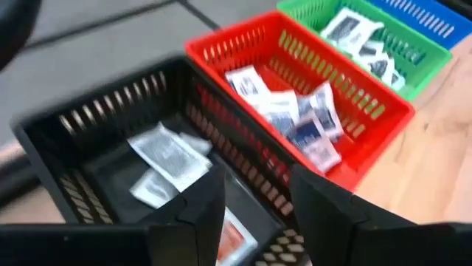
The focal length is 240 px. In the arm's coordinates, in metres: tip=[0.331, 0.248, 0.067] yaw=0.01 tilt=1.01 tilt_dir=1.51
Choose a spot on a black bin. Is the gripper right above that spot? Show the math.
Black bin: pixel (88, 148)
Spot straight below the gripper: (240, 225)
Gap right in the picture: about -0.109 m
Gap up in the picture: about 0.041 m
Picture right, in the arm's axes = (cos(yaw), sin(yaw)) = (cos(0.01), sin(0.01)) = (1.000, 0.010)
Picture up, in the arm's axes = (-sin(yaw), cos(yaw)) = (-0.010, 1.000)
Move = gap right * picture right + gap up * picture up = -0.109 * (1.000, 0.010) + 0.041 * (-0.010, 1.000) = (-0.109, 0.040) m
New position = tip + move = (0.331, 0.248) + (-0.109, 0.040) = (0.222, 0.288) m
Length of the move = sqrt((-0.109)^2 + 0.040^2) = 0.116 m
Lined up (within 0.02 m)? 0.116 >= 0.02, so no
